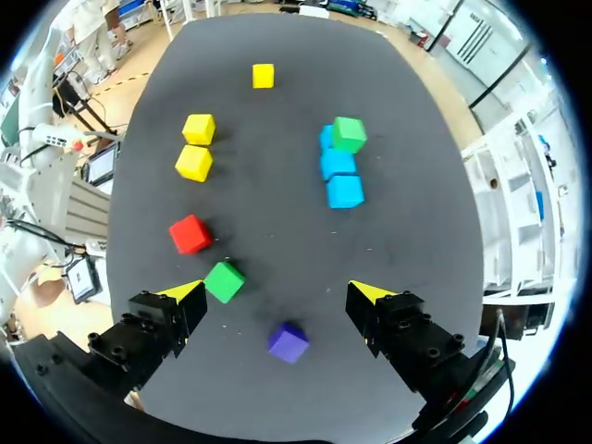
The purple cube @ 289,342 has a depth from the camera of 16 cm.
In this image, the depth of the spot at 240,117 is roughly 24 cm.
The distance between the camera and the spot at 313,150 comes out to 24 cm.
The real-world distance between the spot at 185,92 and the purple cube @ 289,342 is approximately 38 cm.
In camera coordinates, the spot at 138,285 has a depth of 18 cm.
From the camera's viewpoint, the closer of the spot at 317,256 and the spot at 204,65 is the spot at 317,256.
